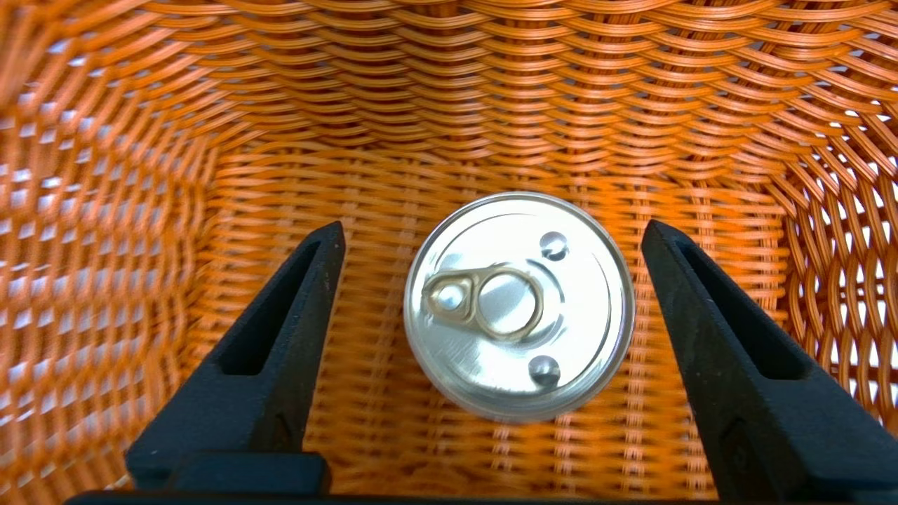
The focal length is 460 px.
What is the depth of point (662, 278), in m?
0.118
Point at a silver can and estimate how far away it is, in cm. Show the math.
Pixel: (519, 304)
Edge pixels: (467, 205), (569, 409)
Span in pixels = √((569 − 467)² + (409 − 205)²) = 228 px
True span ≈ 6.9 cm
Depth = focal length × true span / span in pixels = 460 × 6.9 / 228 = 13.9 cm
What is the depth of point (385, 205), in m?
0.183
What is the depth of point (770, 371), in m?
0.084
